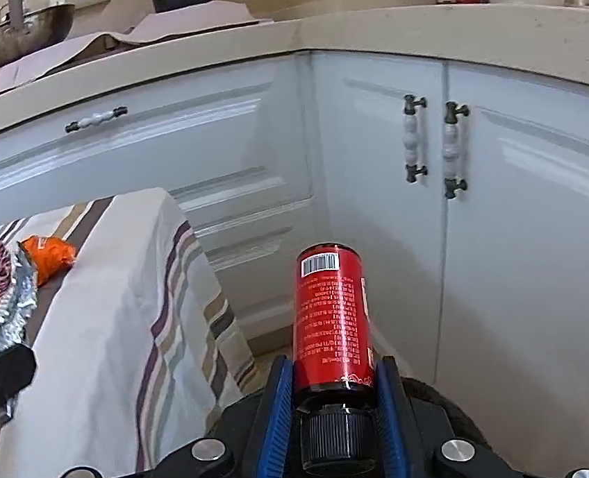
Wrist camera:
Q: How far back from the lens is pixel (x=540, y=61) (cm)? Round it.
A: The depth is 30cm.
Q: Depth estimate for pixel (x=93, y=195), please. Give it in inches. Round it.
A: Approximately 30in.
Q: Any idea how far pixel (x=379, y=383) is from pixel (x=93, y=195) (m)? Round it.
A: roughly 0.77m
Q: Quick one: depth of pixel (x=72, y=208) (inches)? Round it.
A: It's roughly 20in from the lens.
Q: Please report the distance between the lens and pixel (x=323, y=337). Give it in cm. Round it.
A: 12cm.
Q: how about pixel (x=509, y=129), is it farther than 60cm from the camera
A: no
